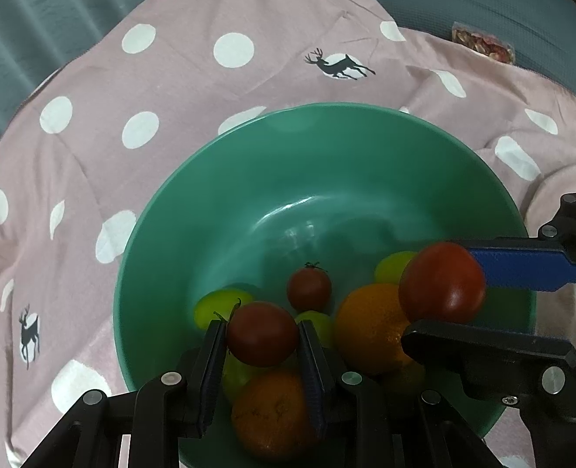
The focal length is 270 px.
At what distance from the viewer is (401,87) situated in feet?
1.06

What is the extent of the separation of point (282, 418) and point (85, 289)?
261 mm

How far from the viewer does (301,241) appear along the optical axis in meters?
0.19

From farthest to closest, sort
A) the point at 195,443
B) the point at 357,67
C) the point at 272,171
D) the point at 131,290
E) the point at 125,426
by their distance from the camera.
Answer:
the point at 357,67, the point at 272,171, the point at 131,290, the point at 195,443, the point at 125,426

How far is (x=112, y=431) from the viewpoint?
50 mm

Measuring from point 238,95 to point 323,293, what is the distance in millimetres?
331

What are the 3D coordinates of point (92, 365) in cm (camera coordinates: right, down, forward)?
(-15.6, 10.4, 15.4)

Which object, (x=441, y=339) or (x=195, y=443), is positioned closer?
(x=441, y=339)

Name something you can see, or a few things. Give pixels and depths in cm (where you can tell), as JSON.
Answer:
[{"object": "small stemmed tomato", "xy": [309, 288], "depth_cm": 15.2}, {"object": "brighter red tomato", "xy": [442, 282], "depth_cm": 6.9}, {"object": "dark red tomato", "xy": [262, 333], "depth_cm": 10.2}, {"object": "pink cloth", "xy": [99, 91], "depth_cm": 33.0}, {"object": "green bowl", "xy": [221, 204], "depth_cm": 18.2}, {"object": "grey sofa", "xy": [526, 34]}]

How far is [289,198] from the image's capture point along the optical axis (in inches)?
7.88

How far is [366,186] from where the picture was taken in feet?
0.62

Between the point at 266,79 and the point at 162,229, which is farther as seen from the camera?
the point at 266,79

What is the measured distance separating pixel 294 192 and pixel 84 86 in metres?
0.44

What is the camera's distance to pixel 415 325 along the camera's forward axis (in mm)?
68

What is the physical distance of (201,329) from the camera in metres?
0.16

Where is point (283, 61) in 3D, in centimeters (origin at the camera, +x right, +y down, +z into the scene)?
(0.0, -28.1, 37.4)

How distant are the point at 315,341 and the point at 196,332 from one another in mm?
95

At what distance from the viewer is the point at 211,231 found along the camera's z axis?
0.602 feet
